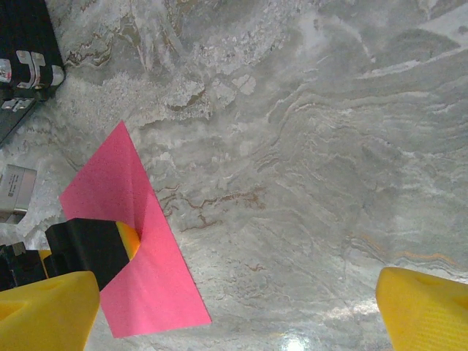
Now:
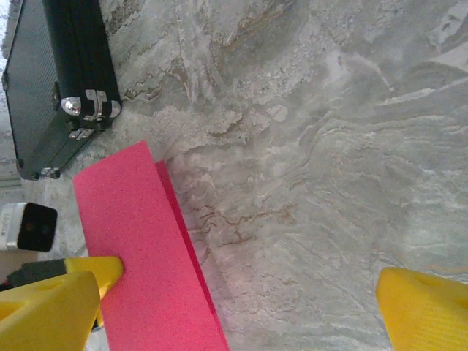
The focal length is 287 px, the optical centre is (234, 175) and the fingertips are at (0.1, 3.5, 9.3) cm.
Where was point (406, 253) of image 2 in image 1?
[380, 240]
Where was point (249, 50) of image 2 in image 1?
[212, 9]
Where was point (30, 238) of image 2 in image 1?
out of view
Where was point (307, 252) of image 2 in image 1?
[276, 238]
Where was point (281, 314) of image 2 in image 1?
[248, 300]
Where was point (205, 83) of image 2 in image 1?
[161, 47]
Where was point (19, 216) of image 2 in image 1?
out of view
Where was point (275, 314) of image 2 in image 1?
[242, 300]
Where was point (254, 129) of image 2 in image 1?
[218, 102]
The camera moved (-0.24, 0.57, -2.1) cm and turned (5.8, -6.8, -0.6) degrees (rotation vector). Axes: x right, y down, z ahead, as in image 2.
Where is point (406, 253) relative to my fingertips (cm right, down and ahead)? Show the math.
Same point in image 1: (380, 240)
Lens distortion: small
Corrected for the turn = (380, 240) rotated by (-5.8, 6.8, 0.6) degrees = (430, 279)
Shift in y = 279 - 253 = 26 px
Pixels from centre = 279 - 175 = 104 px
Depth = (focal length × move down - pixels from centre × move ahead) / shift = (287 × 0.57 - 104 × (-2.1)) / 26 = (163.59 - (-218.4)) / 26 = 381.99 / 26 = 14.7 cm
Right of the camera = (x - centre x) × depth / focal length = (406 - 234) × 14.7 / 287 = 8.8 cm
Down from the camera = (y - centre y) × depth / focal length = (253 - 175) × 14.7 / 287 = 4.0 cm
From the fingertips = (right, down, depth) - fingertips = (8.8, 4.0, 14.7) - (0.1, 3.5, 9.3) = (8.7, 0.5, 5.4) cm
Would the fingertips close on that exact spot? no
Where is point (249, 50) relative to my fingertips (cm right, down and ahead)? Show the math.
Same point in image 1: (212, 9)
Lens distortion: small
Corrected for the turn = (212, 9) rotated by (-5.8, 6.8, 0.6) degrees = (248, 46)
Shift in y = 46 - 50 = -4 px, too small to triangulate
Depth ≈ 20.8 cm
Right of the camera = (x - centre x) × depth / focal length = (249 - 234) × 20.8 / 287 = 1.1 cm
Down from the camera = (y - centre y) × depth / focal length = (50 - 175) × 20.8 / 287 = -9.1 cm
From the fingertips = (right, down, depth) - fingertips = (1.1, -9.1, 20.8) - (0.1, 3.5, 9.3) = (1.0, -12.6, 11.5) cm
Would the fingertips close on that exact spot? no
